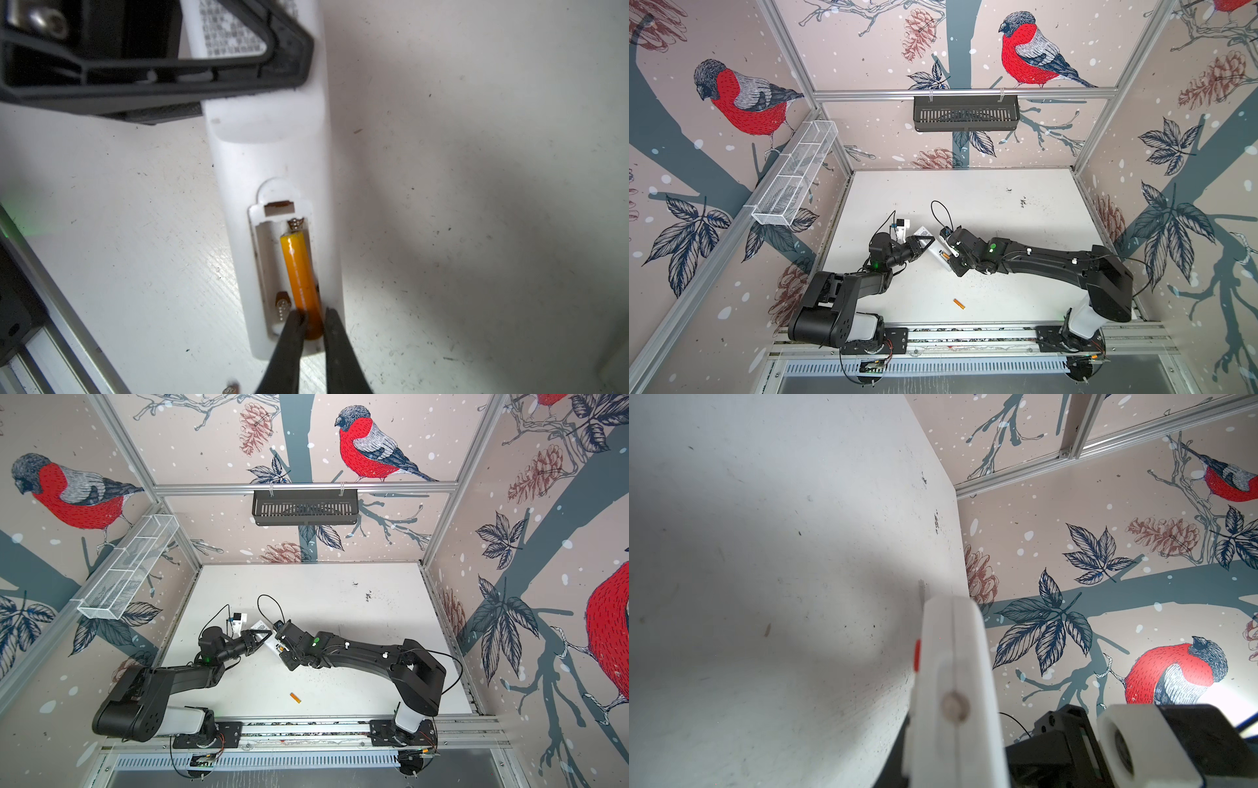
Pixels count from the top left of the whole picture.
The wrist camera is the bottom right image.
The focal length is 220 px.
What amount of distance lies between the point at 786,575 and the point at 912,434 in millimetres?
424

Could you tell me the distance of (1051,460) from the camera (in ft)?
2.505

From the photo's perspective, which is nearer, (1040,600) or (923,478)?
(923,478)

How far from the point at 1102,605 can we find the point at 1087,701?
28.4 centimetres

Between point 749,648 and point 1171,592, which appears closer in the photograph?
point 749,648

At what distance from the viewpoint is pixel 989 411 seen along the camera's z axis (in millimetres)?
580

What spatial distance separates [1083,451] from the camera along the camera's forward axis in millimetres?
730

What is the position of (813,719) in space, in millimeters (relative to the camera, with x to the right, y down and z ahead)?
(-94, 91, 162)

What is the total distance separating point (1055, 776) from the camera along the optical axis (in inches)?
6.24

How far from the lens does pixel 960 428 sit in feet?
2.014

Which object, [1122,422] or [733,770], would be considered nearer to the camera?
[733,770]

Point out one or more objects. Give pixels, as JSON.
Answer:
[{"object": "remote", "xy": [956, 684]}]

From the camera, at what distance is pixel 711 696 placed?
112 mm

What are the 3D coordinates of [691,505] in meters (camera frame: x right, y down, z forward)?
(-0.131, -0.039, 0.116)

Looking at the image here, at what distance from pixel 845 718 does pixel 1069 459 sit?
2.977ft

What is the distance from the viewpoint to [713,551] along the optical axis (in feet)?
0.399

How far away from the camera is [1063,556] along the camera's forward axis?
74.2cm

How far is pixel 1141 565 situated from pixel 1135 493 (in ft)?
0.697
